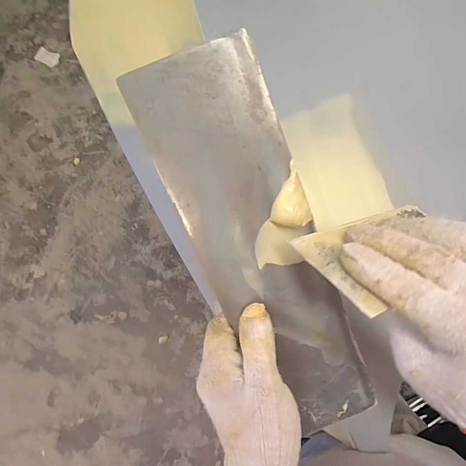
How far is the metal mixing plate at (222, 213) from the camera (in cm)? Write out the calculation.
Opposite edges: (181, 51), (332, 423)
Actual size ~ 33.3 cm
Size in pixels = sqrt((332 - 181)**2 + (423 - 51)**2) = 401 px
Focal length ~ 300 px
Depth = focal length * actual size / size in pixels = 300 * 33.3 / 401 = 24.9 cm
